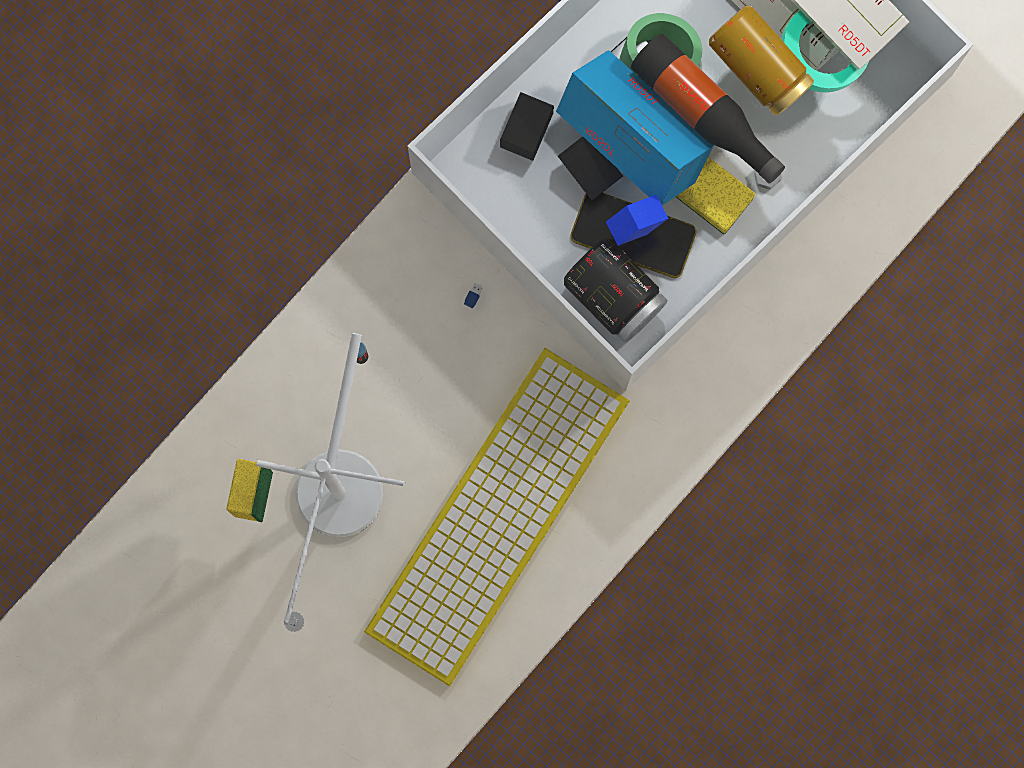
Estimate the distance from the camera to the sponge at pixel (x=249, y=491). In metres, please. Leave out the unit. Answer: 3.43
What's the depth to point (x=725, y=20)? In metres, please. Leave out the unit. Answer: 3.69
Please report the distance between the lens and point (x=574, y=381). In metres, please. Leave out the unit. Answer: 3.62
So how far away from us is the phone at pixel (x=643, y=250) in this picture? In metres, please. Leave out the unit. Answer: 3.65
